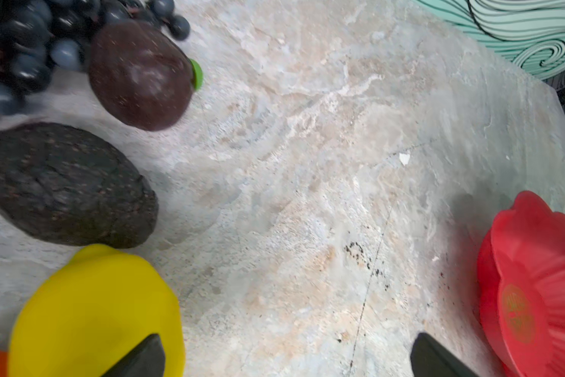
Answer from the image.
<question>With 12 o'clock as straight ahead, which is closer to the direction of the yellow lemon for a viewer at the camera looking where it looks: 9 o'clock or 3 o'clock?</question>
<answer>9 o'clock.</answer>
<question>Which way should the maroon fruit at x=140, y=76 slide to reach the farther side edge of the photo, right or left?</question>
<answer>Right.</answer>
<question>To back away from the yellow lemon, should the gripper move toward the right or left side of the image?</question>
<answer>Right.</answer>
<question>If the camera panned right, would the dark avocado's distance from the centre of the view grow?</question>
<answer>Yes.</answer>
<question>Which side of the frame should the arm head for if it wants to touch the dark avocado: right or left?</question>
<answer>Left.</answer>
